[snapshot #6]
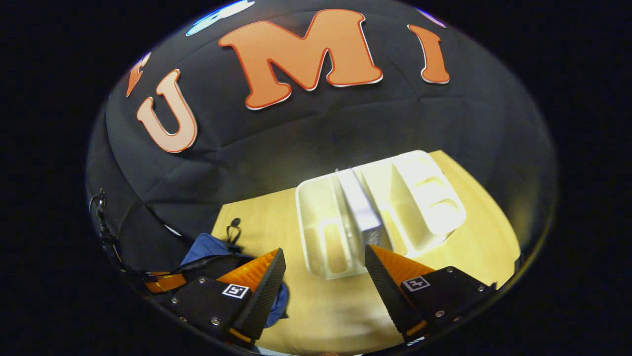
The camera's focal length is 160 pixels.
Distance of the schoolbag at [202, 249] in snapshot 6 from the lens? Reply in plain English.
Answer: The range from the camera to the schoolbag at [202, 249] in snapshot 6 is 365 millimeters.
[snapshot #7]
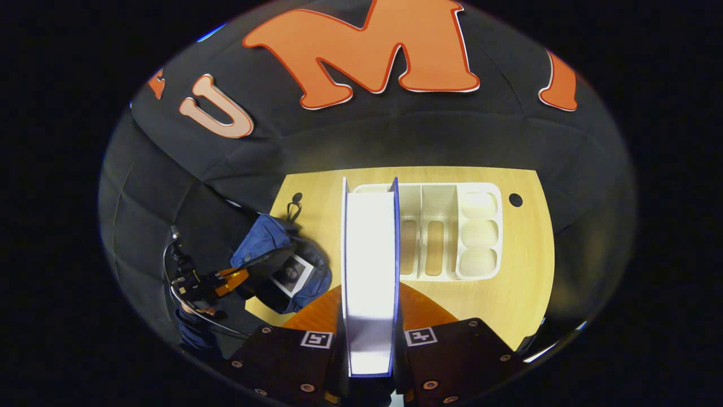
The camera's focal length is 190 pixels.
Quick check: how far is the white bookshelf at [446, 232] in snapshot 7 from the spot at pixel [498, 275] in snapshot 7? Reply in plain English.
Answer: Taking depth into account, the white bookshelf at [446, 232] in snapshot 7 and the spot at pixel [498, 275] in snapshot 7 are 242 millimeters apart.
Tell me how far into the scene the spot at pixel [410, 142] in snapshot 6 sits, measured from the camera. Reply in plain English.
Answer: Along the camera's viewing axis, the spot at pixel [410, 142] in snapshot 6 is 510 millimeters out.
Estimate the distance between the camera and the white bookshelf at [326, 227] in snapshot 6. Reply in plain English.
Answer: Measured from the camera, the white bookshelf at [326, 227] in snapshot 6 is 473 millimeters away.
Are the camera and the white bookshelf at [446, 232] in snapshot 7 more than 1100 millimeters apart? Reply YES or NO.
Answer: NO
